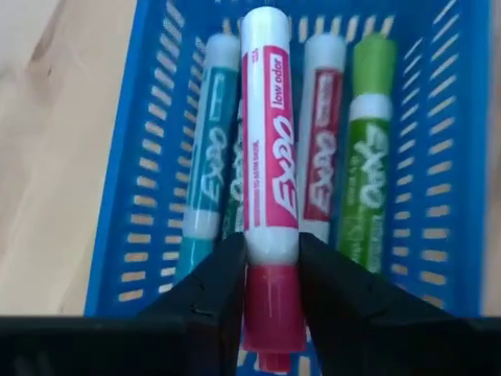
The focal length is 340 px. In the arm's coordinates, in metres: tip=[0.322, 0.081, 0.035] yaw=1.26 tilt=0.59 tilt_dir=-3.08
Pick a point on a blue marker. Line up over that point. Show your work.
Blue marker: at (217, 103)
Going straight down, the gripper lands at: (273, 250)
Gap right in the image ≈ -0.027 m
Gap up in the image ≈ 0.065 m
Image right, in the arm's axes = (cos(yaw), sin(yaw)) = (cos(1.26), sin(1.26)) = (0.306, 0.952)
Image up, in the arm's axes = (-sin(yaw), cos(yaw)) = (-0.952, 0.306)
Move = gap right × image right + gap up × image up = -0.027 × (0.306, 0.952) + 0.065 × (-0.952, 0.306) = (-0.070, -0.006) m
Target = tip + move = (0.322, 0.081) + (-0.070, -0.006) = (0.252, 0.075) m
Length of the move = √((-0.070)² + (-0.006)²) = 0.070 m
Lined up already (within 0.02 m)? 0.070 ≥ 0.02, so no
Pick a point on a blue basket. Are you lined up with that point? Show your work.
Blue basket: at (438, 29)
Going straight down, the gripper lands at: (273, 250)
Gap right in the image ≈ 0.058 m
Gap up in the image ≈ 0.074 m
Image right, in the arm's axes = (cos(yaw), sin(yaw)) = (cos(1.26), sin(1.26)) = (0.306, 0.952)
Image up, in the arm's axes = (-sin(yaw), cos(yaw)) = (-0.952, 0.306)
Move = gap right × image right + gap up × image up = 0.058 × (0.306, 0.952) + 0.074 × (-0.952, 0.306) = (-0.053, 0.078) m
Target = tip + move = (0.322, 0.081) + (-0.053, 0.078) = (0.269, 0.159) m
Length of the move = √((-0.053)² + 0.078²) = 0.094 m
Lined up (within 0.02 m)? 0.094 ≥ 0.02, so no
